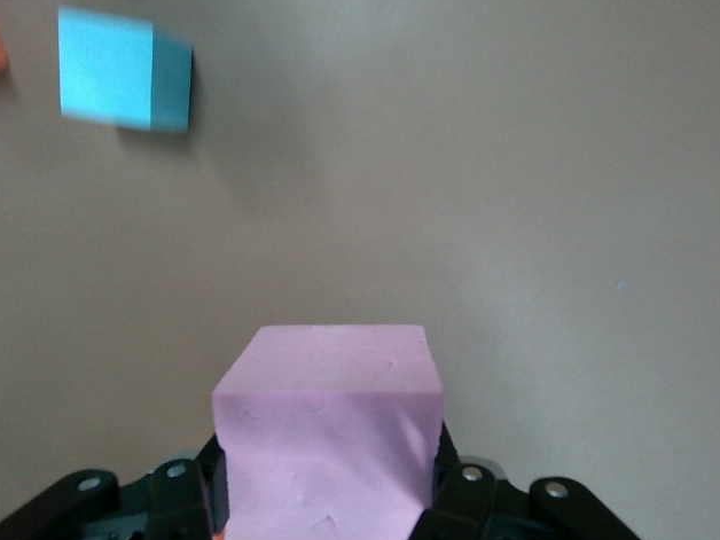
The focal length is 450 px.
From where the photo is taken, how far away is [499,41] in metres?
0.319

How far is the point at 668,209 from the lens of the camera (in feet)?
1.128

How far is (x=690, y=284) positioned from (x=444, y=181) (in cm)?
22.2

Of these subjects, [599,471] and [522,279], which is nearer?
[522,279]

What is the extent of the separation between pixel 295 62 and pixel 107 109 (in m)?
0.134

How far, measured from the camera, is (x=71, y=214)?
0.376m

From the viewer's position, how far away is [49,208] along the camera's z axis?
37.6 cm

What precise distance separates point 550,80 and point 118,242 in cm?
37.0

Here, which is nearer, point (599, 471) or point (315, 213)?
point (315, 213)

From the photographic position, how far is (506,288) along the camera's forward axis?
1.214 ft

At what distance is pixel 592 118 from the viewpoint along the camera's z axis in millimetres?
329

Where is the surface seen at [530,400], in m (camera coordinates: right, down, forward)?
(0.155, 0.119, 0.399)

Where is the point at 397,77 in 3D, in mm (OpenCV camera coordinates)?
(28, -143, 330)

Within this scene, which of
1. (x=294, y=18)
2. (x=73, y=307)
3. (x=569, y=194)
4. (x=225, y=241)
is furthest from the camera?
(x=73, y=307)

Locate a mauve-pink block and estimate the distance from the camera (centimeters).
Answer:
(327, 448), 12.4 centimeters

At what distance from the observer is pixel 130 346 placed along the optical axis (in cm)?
40.8

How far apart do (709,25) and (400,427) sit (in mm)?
366

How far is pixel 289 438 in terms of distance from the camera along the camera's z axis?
12.4 centimetres
